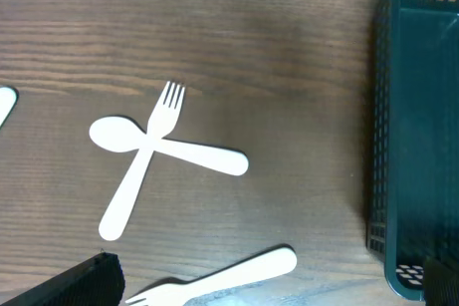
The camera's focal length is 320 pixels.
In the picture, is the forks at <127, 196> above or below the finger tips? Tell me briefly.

In the picture, the forks at <127, 196> is above the finger tips.

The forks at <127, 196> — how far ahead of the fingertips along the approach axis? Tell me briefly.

Looking down the gripper's axis, the fingertips are behind the forks at <127, 196> by 0.19 m.

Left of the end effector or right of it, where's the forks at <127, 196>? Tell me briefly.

Relative to the end effector, the forks at <127, 196> falls on the left.

